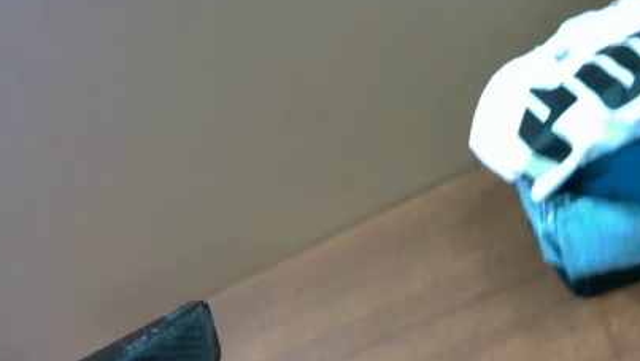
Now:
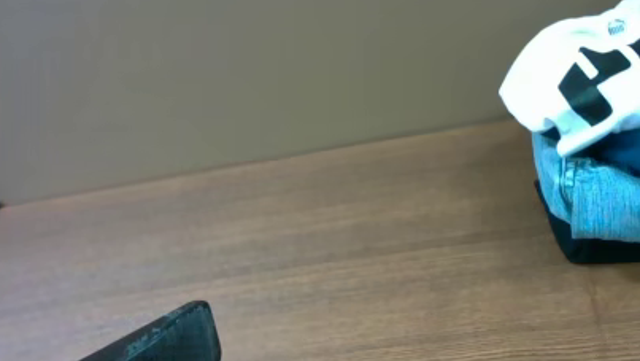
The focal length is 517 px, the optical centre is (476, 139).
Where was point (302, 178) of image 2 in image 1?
[310, 276]
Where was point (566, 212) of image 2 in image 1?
[556, 257]
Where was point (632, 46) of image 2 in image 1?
[577, 76]
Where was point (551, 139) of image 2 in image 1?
[528, 182]
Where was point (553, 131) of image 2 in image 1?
[525, 177]
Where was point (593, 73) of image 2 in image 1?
[545, 115]
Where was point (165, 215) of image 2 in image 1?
hidden
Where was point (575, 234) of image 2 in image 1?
[572, 276]
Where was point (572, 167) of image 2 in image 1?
[552, 208]
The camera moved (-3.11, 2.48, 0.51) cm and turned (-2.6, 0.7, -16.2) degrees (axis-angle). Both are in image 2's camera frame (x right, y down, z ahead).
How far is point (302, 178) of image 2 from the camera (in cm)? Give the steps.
Match in image 1: (310, 276)
Lens distortion: small
Without the rotation = (310, 276) rotated by (2.6, -0.7, 16.2) degrees = (276, 200)
Shift in x = 276 - 302 = -26 px
Pixels from centre = 276 - 476 = -200 px
Depth = (focal length * move right - pixels from centre * move ahead) / shift = (517 * (-3.11) - (-200) * 0.51) / (-26) = (-1607.87 - (-102)) / (-26) = -1505.87 / (-26) = 57.9 cm
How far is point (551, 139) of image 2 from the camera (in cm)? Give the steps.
Match in image 1: (528, 182)
Lens distortion: small
Without the rotation = (528, 182) rotated by (2.6, -0.7, 16.2) degrees = (511, 171)
Shift in x = 511 - 551 = -40 px
Pixels from centre = 511 - 476 = 35 px
Depth = (focal length * move right - pixels from centre * move ahead) / shift = (517 * (-3.11) - 35 * 0.51) / (-40) = (-1607.87 - 17.85) / (-40) = -1625.72 / (-40) = 40.6 cm
